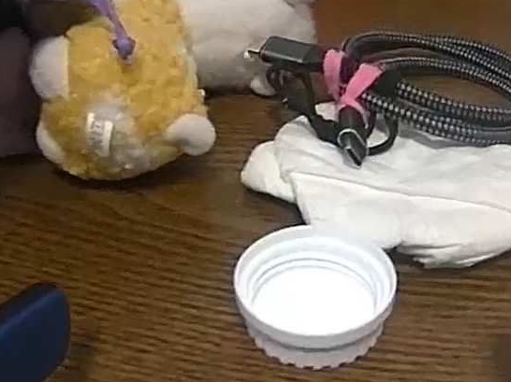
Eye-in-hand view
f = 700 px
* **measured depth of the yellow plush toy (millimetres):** 207
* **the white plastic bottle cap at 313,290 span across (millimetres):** 40
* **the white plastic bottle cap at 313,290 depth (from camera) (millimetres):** 171
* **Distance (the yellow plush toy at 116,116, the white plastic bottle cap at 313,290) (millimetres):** 82
